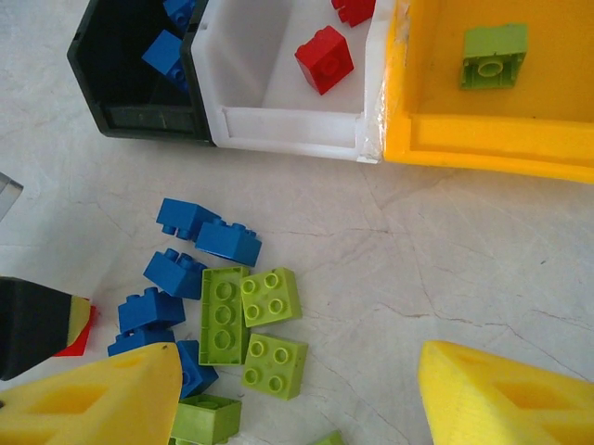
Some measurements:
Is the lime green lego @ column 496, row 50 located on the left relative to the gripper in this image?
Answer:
no
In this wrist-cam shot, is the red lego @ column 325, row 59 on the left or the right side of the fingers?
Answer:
right
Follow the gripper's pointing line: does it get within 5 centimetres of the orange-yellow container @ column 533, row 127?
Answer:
no
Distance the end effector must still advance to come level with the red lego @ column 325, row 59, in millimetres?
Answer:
about 204 millimetres
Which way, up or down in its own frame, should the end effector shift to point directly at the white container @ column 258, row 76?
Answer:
up
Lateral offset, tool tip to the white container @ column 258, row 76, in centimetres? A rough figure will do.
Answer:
left: 3 centimetres
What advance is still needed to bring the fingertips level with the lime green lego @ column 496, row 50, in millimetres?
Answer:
about 157 millimetres
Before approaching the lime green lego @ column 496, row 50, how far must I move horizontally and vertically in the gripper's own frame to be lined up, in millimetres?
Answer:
right: 112 millimetres, then up: 70 millimetres
